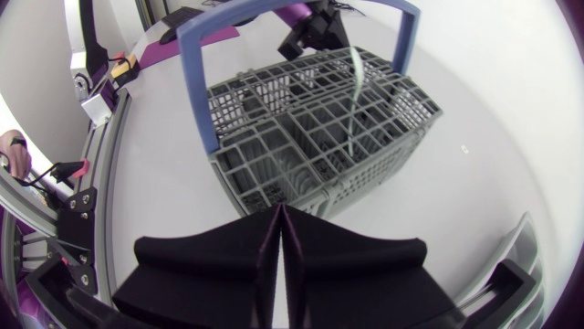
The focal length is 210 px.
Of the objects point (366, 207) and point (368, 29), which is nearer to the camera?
point (366, 207)

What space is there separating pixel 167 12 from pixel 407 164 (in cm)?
457.3

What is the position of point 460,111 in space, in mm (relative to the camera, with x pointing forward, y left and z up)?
(347, -414, 98)

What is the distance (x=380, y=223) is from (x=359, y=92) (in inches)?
6.14

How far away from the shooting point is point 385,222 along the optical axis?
22.4cm

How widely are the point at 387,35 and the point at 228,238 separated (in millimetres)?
788

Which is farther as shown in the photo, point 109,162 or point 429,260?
point 109,162

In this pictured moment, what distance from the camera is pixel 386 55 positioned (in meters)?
0.477

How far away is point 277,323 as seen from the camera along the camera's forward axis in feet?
0.536

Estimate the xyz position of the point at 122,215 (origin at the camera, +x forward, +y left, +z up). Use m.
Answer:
(0.232, 0.240, -0.091)

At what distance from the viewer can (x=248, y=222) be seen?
0.240 ft

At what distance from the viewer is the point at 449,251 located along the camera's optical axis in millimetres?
188

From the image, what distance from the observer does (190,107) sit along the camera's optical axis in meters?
0.358

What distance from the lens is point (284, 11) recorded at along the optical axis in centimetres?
20.1

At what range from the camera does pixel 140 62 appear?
517 millimetres

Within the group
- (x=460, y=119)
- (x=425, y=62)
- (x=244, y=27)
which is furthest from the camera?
(x=244, y=27)

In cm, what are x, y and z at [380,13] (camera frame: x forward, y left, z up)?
(64.4, -39.8, 58.0)

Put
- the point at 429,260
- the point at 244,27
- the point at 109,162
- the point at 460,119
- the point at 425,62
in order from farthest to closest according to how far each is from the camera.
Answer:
the point at 244,27, the point at 425,62, the point at 460,119, the point at 109,162, the point at 429,260

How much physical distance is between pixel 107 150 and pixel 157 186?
130 millimetres

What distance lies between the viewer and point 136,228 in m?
0.221

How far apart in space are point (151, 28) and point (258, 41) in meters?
0.768

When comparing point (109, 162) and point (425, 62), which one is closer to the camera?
point (109, 162)

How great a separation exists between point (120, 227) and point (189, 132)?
191mm
